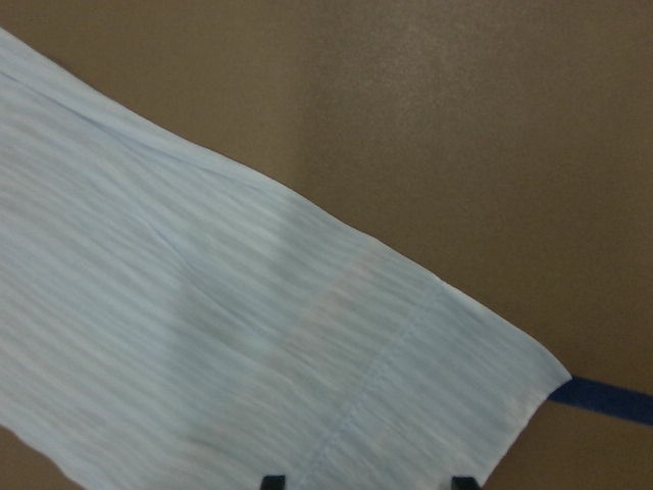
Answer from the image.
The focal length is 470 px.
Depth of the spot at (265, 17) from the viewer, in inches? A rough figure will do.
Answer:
6
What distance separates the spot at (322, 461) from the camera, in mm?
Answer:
156
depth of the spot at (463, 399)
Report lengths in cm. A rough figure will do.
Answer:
16
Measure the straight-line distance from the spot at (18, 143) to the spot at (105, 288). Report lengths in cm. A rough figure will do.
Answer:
6
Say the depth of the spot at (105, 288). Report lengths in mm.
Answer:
160
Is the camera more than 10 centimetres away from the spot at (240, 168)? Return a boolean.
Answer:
True
